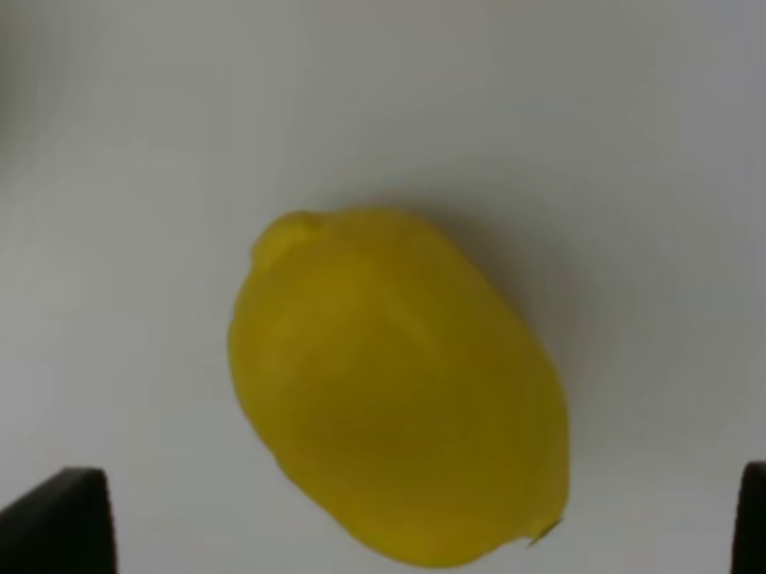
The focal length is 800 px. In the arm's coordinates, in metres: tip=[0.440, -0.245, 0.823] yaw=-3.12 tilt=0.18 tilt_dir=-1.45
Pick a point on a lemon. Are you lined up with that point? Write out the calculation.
Lemon: at (396, 386)
Spot straight below the gripper: (427, 406)
Gap right in the image ~ -0.006 m
Gap up in the image ~ 0.004 m
Image right, in the arm's axes = (cos(yaw), sin(yaw)) = (cos(-3.12), sin(-3.12)) = (-1.000, -0.022)
Image up, in the arm's axes = (-sin(yaw), cos(yaw)) = (0.022, -1.000)
Move = gap right * image right + gap up * image up = -0.006 * (-1.000, -0.022) + 0.004 * (0.022, -1.000) = (0.006, -0.004) m
Goal = tip + move = (0.440, -0.245) + (0.006, -0.004) = (0.446, -0.249) m
Length of the move = sqrt(0.006**2 + (-0.004)**2) = 0.007 m
Lined up (within 0.02 m)? 0.007 < 0.02, so yes
